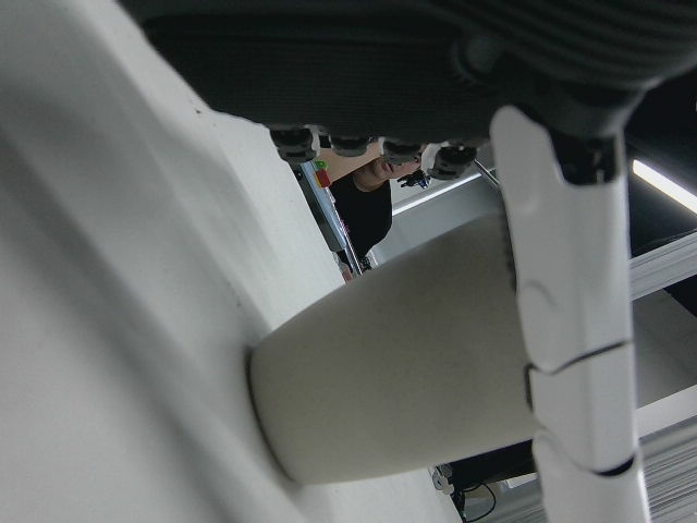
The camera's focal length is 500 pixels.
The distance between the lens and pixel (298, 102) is 8.8 centimetres.
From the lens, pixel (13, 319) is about 8.0 centimetres away.
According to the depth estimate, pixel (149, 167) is 16.4 centimetres from the camera.
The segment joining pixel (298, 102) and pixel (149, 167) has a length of 9.4 centimetres.
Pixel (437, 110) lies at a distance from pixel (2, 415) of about 8.2 centimetres.
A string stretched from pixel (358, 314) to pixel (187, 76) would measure 9.0 centimetres.
